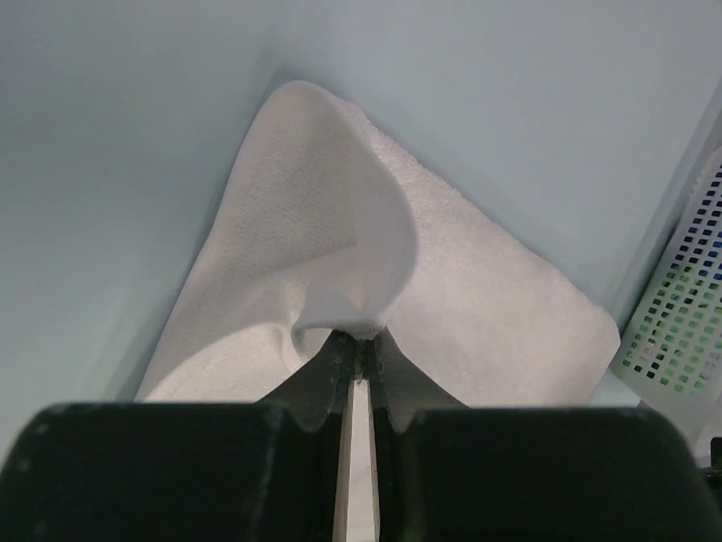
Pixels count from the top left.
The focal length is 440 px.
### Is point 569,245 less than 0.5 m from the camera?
yes

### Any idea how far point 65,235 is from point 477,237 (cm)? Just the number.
20

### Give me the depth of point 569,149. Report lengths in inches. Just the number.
12

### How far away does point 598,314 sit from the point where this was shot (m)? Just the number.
0.38

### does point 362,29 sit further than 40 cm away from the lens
no

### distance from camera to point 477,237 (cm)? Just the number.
25

